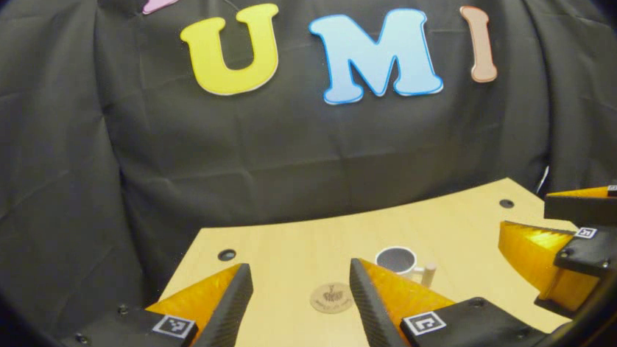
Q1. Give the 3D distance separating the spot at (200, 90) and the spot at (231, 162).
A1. 29.5cm

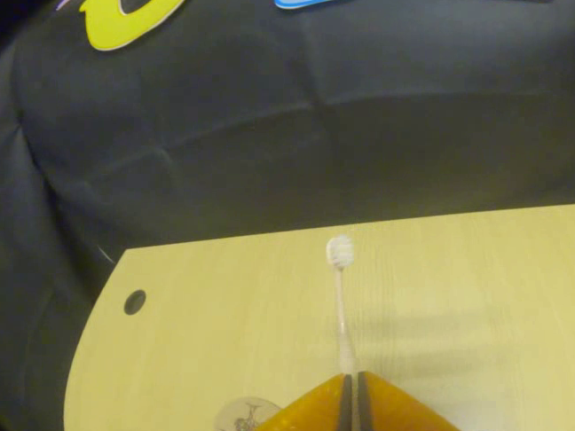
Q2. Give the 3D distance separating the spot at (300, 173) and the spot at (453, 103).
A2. 24.6cm

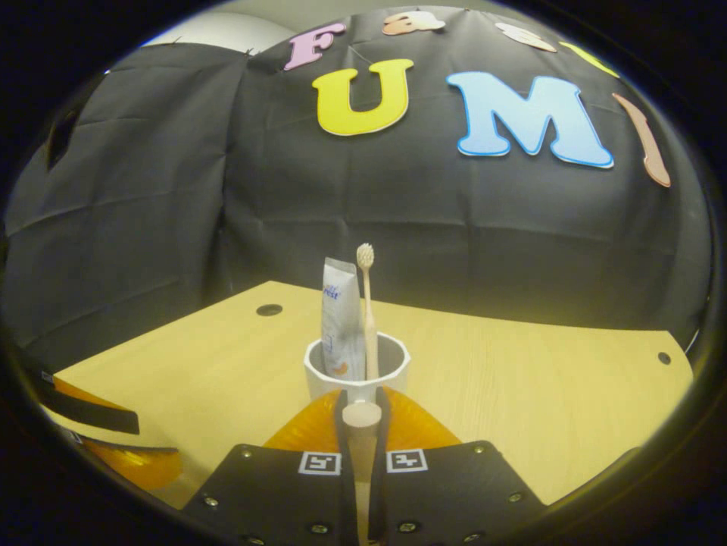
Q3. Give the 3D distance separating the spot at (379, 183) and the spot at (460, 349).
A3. 40.9cm

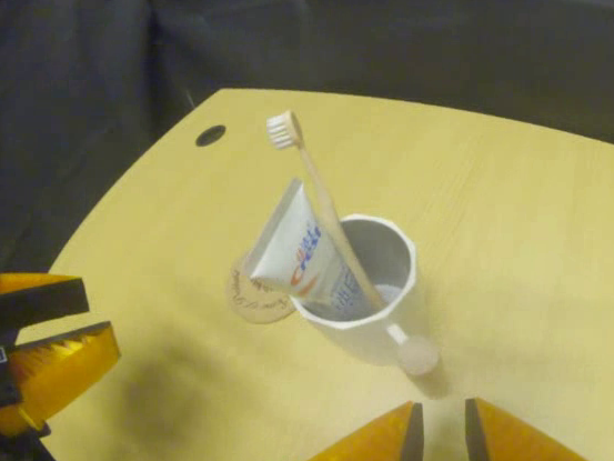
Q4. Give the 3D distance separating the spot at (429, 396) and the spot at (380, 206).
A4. 21.7cm

